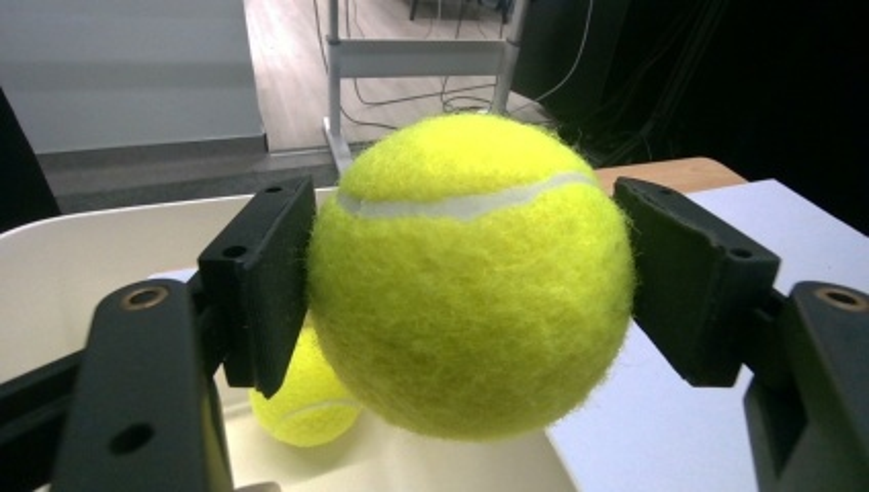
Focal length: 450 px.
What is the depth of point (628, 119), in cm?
172.6
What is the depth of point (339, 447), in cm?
26.0
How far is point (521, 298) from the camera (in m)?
0.06
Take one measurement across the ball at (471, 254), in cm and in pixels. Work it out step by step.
Actual span ≈ 5.1 cm
Opposite edges: (471, 113), (471, 437)
Span in the image = 437 − 113 = 324 px
